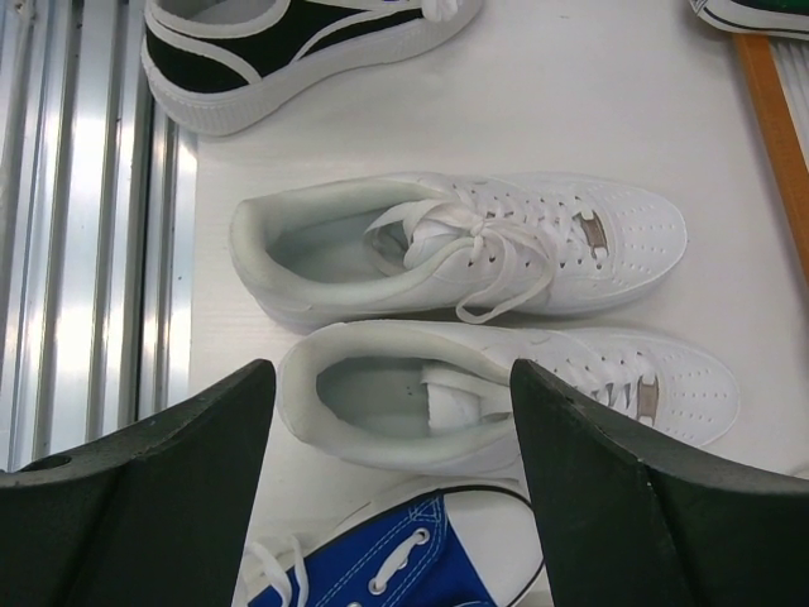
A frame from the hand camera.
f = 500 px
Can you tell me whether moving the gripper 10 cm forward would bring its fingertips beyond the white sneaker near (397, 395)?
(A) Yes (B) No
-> A
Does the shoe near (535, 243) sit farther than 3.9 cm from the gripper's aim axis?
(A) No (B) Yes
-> B
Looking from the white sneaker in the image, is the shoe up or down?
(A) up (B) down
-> A
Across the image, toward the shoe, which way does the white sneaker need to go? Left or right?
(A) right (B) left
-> A
